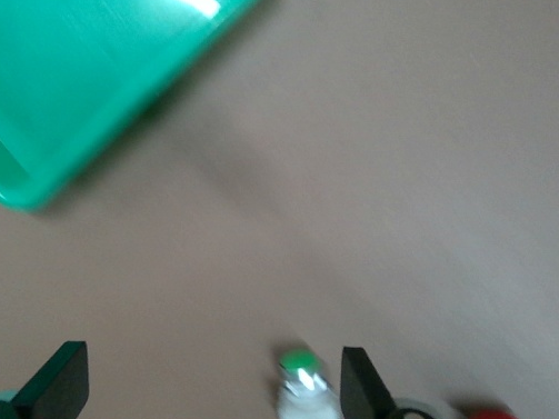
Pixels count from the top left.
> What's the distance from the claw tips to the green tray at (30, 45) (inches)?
10.5 in.
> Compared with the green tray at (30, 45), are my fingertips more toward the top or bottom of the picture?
Bottom.
